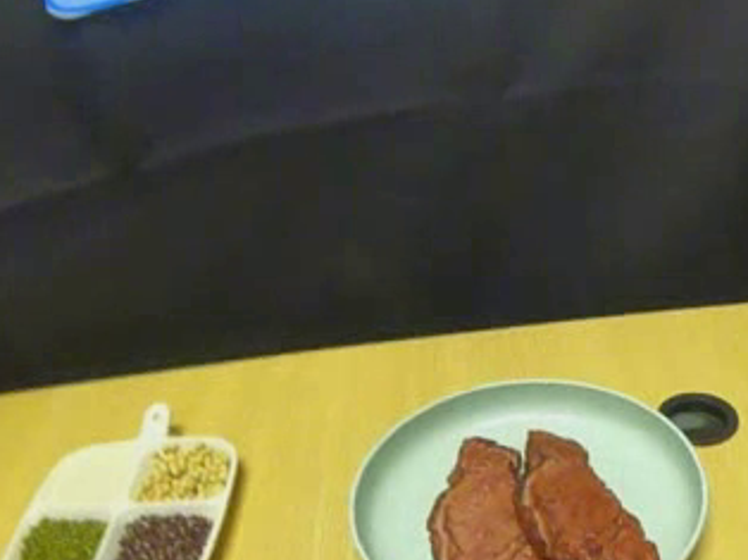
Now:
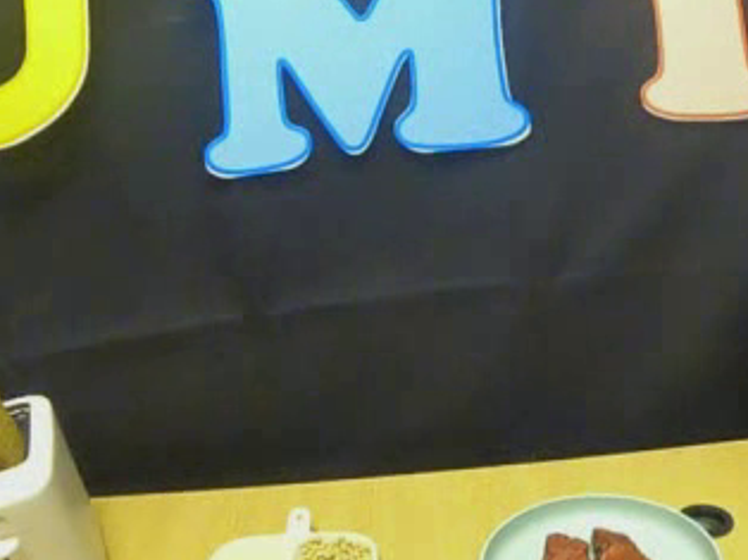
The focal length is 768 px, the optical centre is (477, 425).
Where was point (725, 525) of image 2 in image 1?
[722, 424]
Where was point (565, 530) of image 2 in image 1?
[490, 433]
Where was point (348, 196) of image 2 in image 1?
[226, 21]
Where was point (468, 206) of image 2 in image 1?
[381, 17]
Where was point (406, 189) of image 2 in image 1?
[299, 5]
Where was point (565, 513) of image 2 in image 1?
[494, 408]
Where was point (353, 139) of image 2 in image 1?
out of view
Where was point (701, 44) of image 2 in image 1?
out of view
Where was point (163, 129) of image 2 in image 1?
out of view
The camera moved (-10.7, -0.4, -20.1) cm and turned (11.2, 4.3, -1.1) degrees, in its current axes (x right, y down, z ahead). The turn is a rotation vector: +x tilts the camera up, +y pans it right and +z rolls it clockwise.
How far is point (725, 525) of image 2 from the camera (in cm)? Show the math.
In image 1: (722, 424)
Lens distortion: too large to triangulate
Depth ≈ 68.4 cm
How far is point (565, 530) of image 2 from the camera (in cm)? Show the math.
In image 1: (490, 433)
Lens distortion: too large to triangulate
Depth ≈ 68.1 cm
